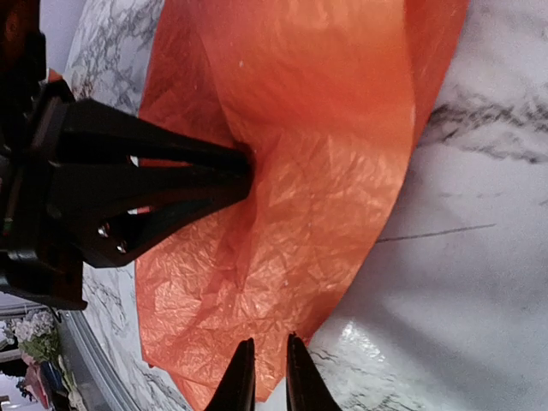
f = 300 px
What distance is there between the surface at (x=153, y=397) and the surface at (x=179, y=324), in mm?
149 mm.
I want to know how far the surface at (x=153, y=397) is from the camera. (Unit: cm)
22.6 cm.
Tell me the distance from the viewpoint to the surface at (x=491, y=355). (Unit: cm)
7.2 cm.
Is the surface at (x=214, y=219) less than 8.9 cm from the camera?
No.
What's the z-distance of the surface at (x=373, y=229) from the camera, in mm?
88 mm.
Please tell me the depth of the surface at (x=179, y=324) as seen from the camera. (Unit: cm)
15.4 cm.
